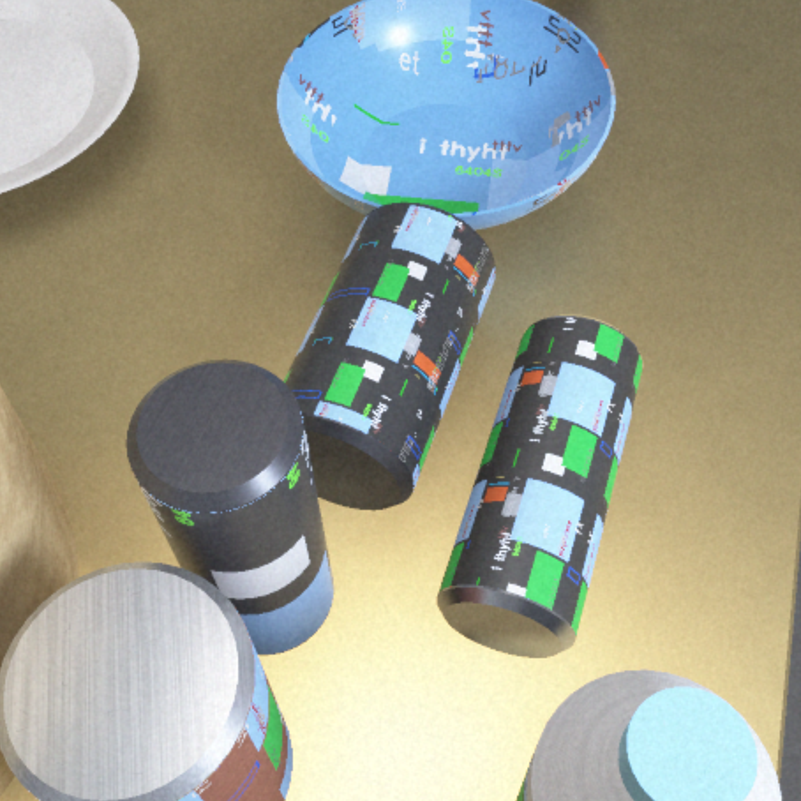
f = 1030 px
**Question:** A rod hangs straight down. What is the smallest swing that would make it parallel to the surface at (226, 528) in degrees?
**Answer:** 0 degrees

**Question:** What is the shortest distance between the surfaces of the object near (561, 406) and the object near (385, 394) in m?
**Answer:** 0.020 m

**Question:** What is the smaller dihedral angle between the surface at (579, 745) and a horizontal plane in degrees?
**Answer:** 55 degrees

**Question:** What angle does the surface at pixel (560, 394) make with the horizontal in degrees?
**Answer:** 6 degrees

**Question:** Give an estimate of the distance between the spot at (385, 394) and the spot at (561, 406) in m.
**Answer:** 0.069 m

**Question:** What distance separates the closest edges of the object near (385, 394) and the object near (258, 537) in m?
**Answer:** 0.019 m

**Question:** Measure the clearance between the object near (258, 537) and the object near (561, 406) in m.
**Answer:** 0.042 m

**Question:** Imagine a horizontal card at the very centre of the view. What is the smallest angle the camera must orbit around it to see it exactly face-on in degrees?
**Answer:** 32 degrees

